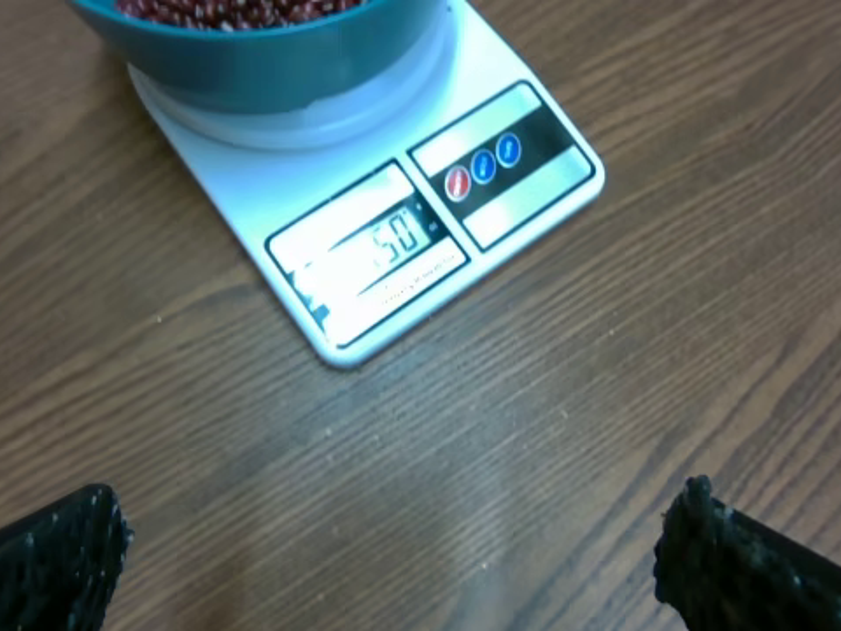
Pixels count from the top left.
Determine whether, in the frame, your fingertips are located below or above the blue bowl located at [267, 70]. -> below
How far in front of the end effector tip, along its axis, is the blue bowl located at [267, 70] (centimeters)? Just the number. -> 13.0
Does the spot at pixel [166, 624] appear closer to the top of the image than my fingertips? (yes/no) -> no
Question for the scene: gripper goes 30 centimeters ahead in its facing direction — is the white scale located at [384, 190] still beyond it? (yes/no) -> no
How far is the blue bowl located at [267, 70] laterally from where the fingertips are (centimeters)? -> left: 4.4
